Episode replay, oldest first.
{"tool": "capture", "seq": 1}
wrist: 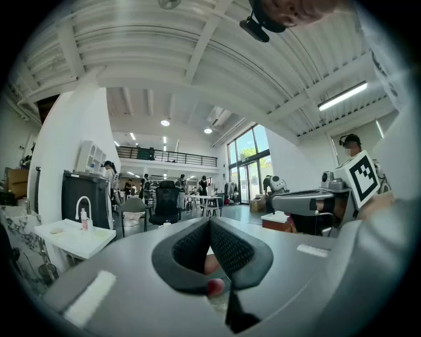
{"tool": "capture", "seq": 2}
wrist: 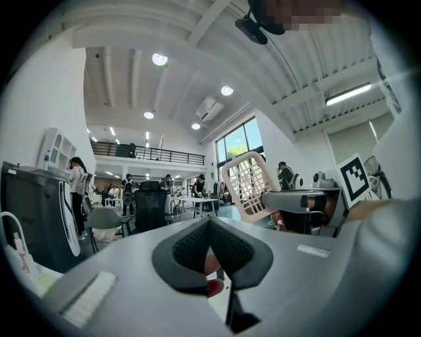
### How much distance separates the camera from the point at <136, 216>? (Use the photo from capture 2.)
Around 1.13m.

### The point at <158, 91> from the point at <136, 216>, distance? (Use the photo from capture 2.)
Around 5.54m.

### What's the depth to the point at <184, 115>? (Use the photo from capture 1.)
Around 6.11m.

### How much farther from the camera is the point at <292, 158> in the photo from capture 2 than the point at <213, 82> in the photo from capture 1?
1.60m.

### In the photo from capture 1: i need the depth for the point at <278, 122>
Around 2.08m.

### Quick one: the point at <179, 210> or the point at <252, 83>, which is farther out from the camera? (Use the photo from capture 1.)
The point at <179, 210>.

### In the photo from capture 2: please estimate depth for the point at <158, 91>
Around 3.90m.

